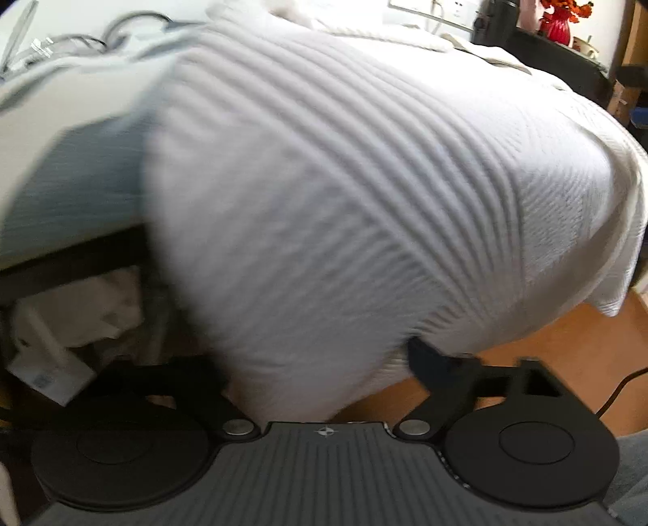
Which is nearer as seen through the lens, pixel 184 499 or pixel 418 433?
pixel 184 499

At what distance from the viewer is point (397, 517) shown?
0.036 meters

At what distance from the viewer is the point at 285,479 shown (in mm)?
45

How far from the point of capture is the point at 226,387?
79 millimetres

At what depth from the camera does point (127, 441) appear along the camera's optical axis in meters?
0.047

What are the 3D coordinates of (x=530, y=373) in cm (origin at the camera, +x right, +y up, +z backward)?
(6.7, -3.5, -7.8)

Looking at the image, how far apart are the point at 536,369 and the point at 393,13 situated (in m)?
0.746

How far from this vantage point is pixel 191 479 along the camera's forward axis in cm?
4.1

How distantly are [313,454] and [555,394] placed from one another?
73 millimetres

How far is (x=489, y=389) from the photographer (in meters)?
0.080

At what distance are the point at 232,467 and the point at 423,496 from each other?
0.036m

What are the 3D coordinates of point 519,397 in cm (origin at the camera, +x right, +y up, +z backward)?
(5.2, -3.5, -6.4)

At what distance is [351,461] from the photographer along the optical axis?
50 mm

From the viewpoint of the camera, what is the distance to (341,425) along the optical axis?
61 millimetres

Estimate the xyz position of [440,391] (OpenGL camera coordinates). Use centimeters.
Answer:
(3.1, -3.5, -7.5)

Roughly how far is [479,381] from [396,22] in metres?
0.752

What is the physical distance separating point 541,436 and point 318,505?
5.0 centimetres

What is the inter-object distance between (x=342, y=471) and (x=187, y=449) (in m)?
0.031

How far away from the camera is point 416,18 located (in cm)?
51.7
